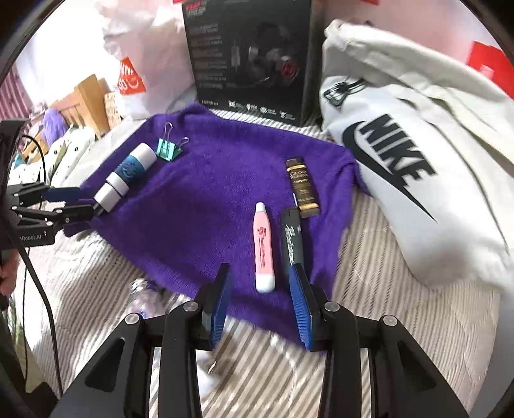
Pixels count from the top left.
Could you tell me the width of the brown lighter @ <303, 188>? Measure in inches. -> 1.0
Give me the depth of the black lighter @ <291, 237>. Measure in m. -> 0.179
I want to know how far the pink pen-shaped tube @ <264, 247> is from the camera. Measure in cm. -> 17.6
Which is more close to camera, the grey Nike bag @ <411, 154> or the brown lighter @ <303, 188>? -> grey Nike bag
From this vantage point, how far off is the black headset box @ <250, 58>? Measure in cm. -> 22.3
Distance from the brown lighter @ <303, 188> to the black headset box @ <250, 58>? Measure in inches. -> 8.5
